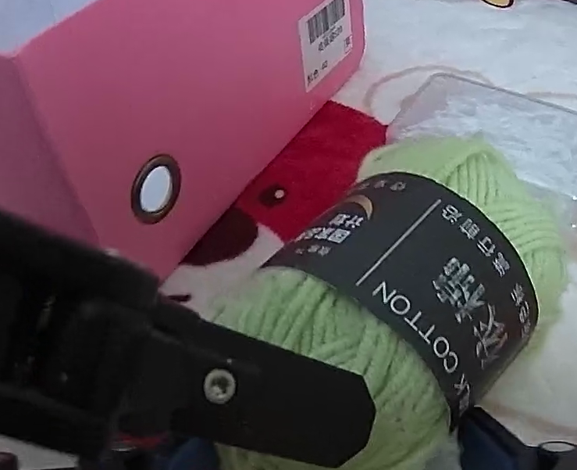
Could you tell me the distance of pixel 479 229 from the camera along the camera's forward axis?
129 millimetres

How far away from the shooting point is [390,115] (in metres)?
0.281

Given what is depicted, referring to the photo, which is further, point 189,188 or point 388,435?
point 189,188

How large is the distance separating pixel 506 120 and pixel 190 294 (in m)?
0.149

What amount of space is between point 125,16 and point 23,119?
4.2cm

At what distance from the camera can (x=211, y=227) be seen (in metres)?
0.233

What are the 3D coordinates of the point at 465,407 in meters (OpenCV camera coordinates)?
(0.039, 0.038, 0.120)

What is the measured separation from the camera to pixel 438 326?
0.114m

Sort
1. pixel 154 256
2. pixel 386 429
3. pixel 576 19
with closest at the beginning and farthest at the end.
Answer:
1. pixel 386 429
2. pixel 154 256
3. pixel 576 19

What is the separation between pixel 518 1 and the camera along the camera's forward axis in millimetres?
361

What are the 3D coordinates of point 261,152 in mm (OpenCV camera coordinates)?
(-11, -35, 242)

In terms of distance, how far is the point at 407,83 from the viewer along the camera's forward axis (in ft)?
0.992

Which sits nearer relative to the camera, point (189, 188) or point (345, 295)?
point (345, 295)

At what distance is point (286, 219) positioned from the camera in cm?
23.3

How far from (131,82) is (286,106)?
8.8 centimetres

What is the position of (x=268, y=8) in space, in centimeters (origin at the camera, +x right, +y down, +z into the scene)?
(-0.9, -8.7, 21.1)

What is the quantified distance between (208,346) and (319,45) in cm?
20.3

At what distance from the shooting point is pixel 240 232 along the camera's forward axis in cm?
23.1

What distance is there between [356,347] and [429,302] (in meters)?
0.018

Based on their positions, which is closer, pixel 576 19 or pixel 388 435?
pixel 388 435

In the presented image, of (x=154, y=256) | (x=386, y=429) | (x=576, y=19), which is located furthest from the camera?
(x=576, y=19)

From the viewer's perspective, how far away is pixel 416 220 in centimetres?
12.7

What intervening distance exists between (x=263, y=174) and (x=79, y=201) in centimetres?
9.7
